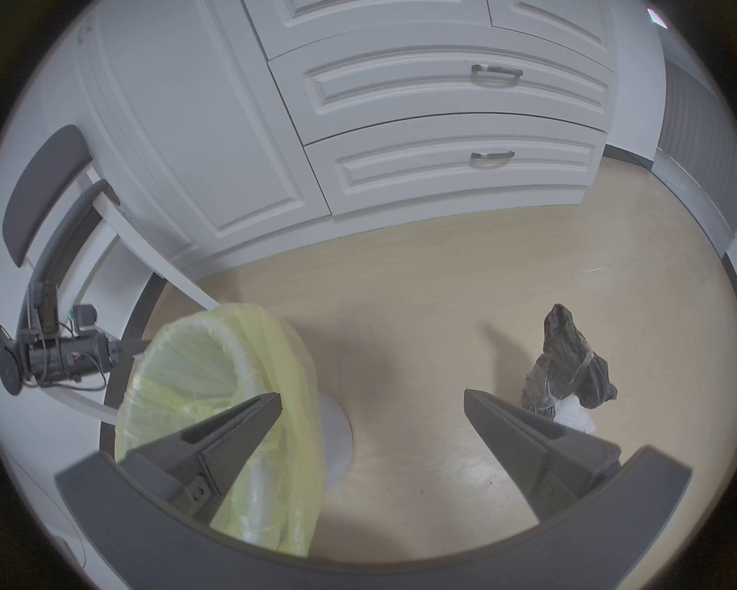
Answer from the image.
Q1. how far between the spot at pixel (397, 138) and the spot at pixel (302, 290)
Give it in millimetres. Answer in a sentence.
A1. My estimate is 399 mm.

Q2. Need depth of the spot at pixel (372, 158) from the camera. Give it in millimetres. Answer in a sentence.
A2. Its depth is about 365 mm.

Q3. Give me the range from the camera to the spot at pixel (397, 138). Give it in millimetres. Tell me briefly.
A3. Approximately 331 mm.

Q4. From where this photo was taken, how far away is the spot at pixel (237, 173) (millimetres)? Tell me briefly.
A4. 354 mm, roughly.

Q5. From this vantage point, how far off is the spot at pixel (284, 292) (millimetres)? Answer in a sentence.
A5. The depth is 486 mm.

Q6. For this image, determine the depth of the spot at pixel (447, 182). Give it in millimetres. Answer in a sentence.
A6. That's 411 mm.

